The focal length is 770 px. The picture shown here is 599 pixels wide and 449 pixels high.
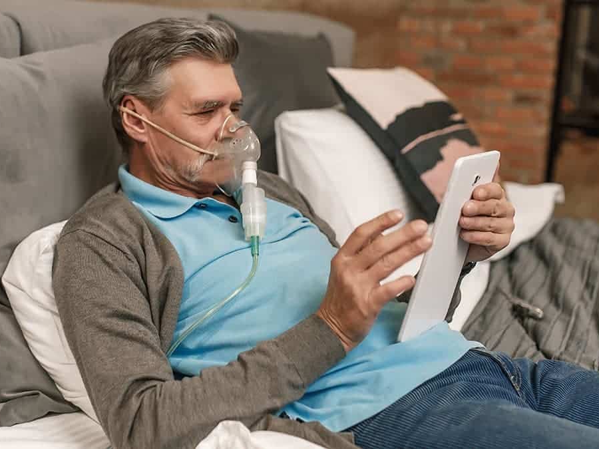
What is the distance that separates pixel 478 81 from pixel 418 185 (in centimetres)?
185

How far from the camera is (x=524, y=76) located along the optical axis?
3463 millimetres

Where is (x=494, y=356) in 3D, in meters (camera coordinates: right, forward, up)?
(0.29, 1.16, -0.20)

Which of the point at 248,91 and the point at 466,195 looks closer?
the point at 466,195

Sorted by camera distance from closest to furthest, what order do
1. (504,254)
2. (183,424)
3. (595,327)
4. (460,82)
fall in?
1. (183,424)
2. (595,327)
3. (504,254)
4. (460,82)

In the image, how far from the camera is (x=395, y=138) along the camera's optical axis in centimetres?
190

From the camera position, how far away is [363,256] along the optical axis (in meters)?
1.00

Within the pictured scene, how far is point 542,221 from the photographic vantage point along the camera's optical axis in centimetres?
215

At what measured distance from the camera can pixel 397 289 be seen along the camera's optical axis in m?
0.97

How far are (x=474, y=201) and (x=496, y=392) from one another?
274 millimetres

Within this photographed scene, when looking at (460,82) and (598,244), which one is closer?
(598,244)

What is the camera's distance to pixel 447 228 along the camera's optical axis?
1086mm

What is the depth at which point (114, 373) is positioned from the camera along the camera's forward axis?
3.20 ft

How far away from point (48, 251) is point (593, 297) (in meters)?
1.21

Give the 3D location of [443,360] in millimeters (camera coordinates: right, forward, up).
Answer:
(207, 1106, -195)

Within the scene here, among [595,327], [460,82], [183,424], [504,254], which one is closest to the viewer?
[183,424]

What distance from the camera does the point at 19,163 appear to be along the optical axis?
122 cm

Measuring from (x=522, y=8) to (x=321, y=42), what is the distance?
61.0 inches

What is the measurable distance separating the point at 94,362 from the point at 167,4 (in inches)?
57.2

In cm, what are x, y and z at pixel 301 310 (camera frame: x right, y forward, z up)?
(0, 114, -13)

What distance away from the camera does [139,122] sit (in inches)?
51.4

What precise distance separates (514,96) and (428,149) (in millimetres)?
1749

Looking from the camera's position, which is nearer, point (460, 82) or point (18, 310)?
point (18, 310)
